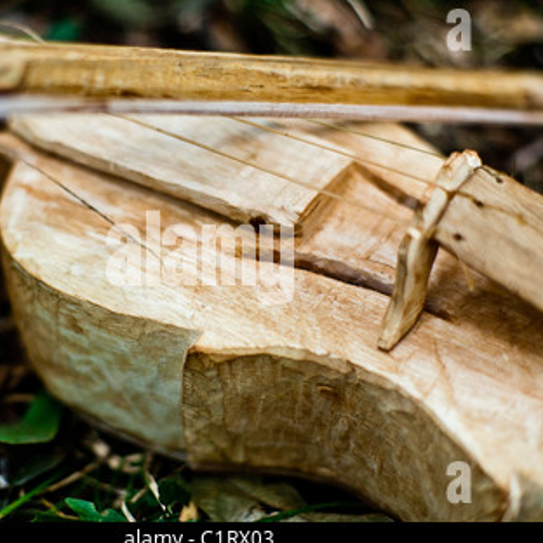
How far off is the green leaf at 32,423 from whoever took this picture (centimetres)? about 28.2 cm
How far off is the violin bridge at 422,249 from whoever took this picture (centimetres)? about 21.7 cm
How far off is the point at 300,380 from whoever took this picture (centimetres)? about 23.3 cm
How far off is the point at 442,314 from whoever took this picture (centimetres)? about 23.3 cm
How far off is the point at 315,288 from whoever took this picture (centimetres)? about 23.9 cm
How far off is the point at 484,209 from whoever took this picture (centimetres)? about 22.2 cm
